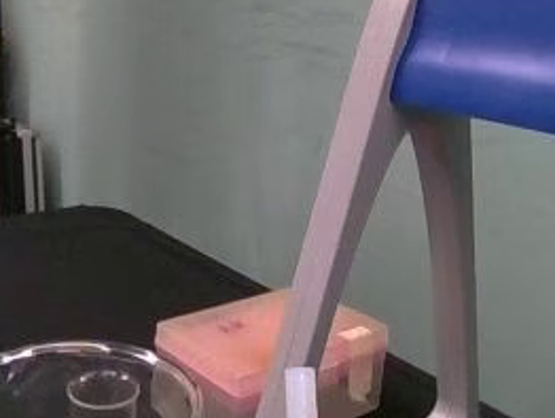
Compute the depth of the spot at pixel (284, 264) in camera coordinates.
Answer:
114.6 cm
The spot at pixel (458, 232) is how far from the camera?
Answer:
42.3 cm
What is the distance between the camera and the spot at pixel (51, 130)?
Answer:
175.0 cm
